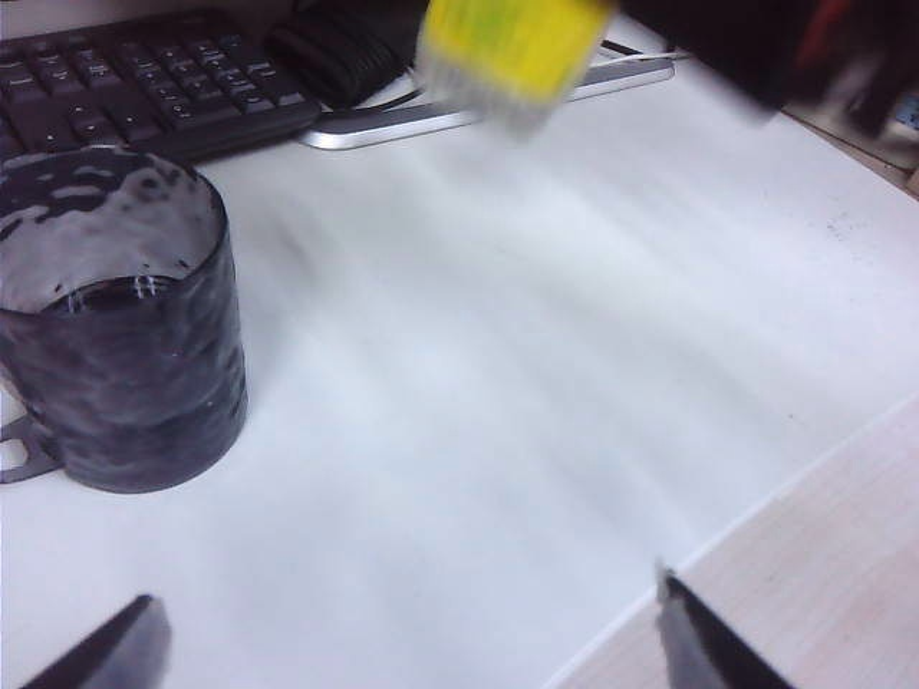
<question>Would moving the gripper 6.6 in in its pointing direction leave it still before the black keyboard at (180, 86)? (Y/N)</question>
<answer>Y</answer>
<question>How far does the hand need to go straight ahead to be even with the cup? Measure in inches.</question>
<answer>3.7</answer>
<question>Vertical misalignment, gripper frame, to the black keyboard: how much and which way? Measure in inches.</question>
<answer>up: 1.1</answer>
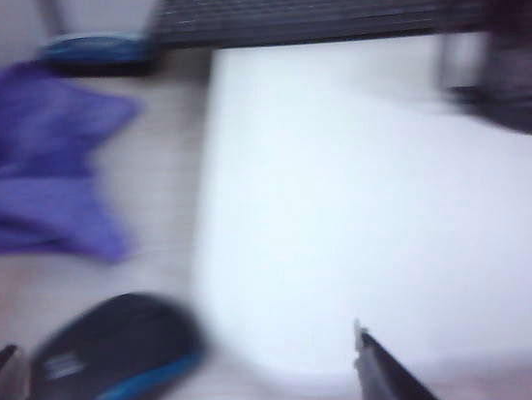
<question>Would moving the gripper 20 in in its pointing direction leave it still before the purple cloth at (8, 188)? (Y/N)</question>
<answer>N</answer>
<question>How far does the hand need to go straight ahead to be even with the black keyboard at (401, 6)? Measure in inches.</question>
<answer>15.2</answer>
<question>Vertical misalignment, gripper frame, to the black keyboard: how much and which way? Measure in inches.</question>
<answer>up: 0.7</answer>
